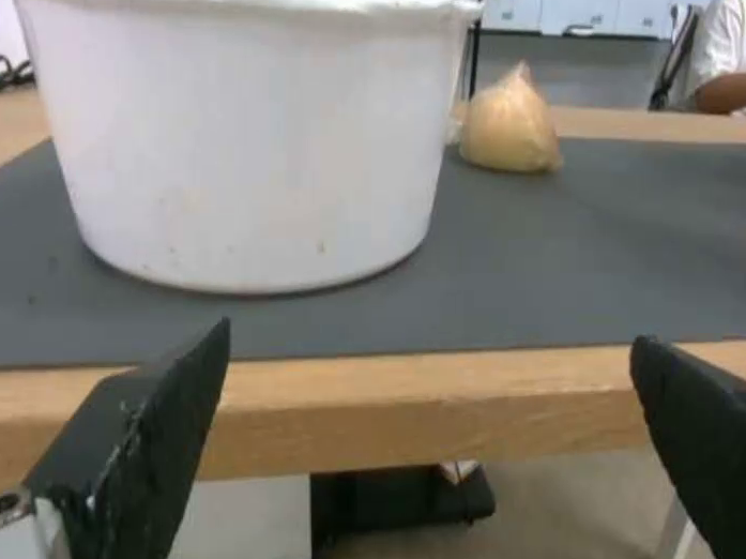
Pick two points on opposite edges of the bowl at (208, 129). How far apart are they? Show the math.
True size ≈ 18.1 cm
Edge pixels: (50, 129), (445, 129)
Apparent size = 445 − 50 = 395 px
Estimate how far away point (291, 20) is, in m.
0.191
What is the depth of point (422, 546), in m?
1.216
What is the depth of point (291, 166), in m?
0.222
